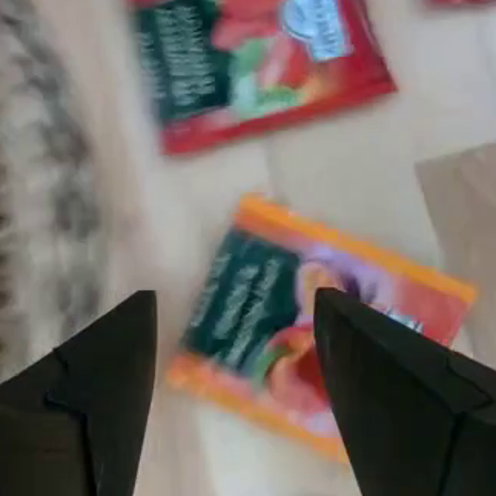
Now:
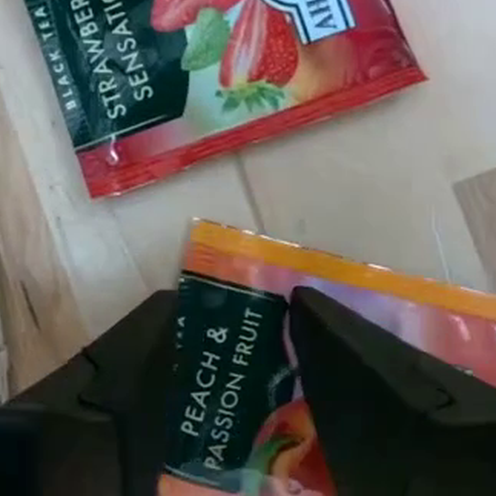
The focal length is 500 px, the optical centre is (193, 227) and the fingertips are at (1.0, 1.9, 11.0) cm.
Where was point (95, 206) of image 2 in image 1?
[170, 164]
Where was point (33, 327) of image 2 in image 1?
[121, 242]
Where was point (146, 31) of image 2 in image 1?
[212, 51]
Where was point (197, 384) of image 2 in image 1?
[227, 306]
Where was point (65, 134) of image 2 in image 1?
[155, 114]
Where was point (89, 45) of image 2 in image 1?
[176, 57]
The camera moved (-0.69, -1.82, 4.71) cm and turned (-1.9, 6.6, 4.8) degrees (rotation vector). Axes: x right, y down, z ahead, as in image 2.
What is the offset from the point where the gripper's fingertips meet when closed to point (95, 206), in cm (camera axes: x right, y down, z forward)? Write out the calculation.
Same point in image 1: (170, 164)
Lens distortion: small
With the camera's turn undone = (170, 164) rotated by (1.9, -6.6, -4.8) degrees = (106, 151)
Disparity in y = 151 - 206 = -55 px
Pixels from centre = 151 - 227 = -76 px
Depth = (focal length · move down - pixels from centre · move ahead) / disparity = (500 · (-1.82) - (-76) · 4.71) / (-55) = (-910 - (-357.96)) / (-55) = -552.04 / (-55) = 10.0 cm
Right of the camera = (x - centre x) · depth / focal length = (95 - 193) · 10.0 / 500 = -2.0 cm
Down from the camera = (y - centre y) · depth / focal length = (206 - 227) · 10.0 / 500 = -0.4 cm
Offset = (right, down, depth) - fingertips = (-2.0, -0.4, 10.0) - (1.0, 1.9, 11.0) = (-3.0, -2.3, -1.0) cm
Would closing now pinch that exact spot? no
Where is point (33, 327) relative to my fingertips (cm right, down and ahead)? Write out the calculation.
Same point in image 1: (121, 242)
Lens distortion: small
With the camera's turn undone = (121, 242) rotated by (1.9, -6.6, -4.8) degrees = (62, 234)
Disparity in y = 234 - 327 = -93 px
Pixels from centre = 234 - 227 = 7 px
Depth = (focal length · move down - pixels from centre · move ahead) / disparity = (500 · (-1.82) - 7 · 4.71) / (-93) = (-910 - 32.97) / (-93) = -942.97 / (-93) = 10.1 cm
Right of the camera = (x - centre x) · depth / focal length = (33 - 193) · 10.1 / 500 = -3.2 cm
Down from the camera = (y - centre y) · depth / focal length = (327 - 227) · 10.1 / 500 = 2.0 cm
Offset = (right, down, depth) - fingertips = (-3.2, 2.0, 10.1) - (1.0, 1.9, 11.0) = (-4.2, 0.1, -0.9) cm
Would closing now pinch that exact spot? maybe
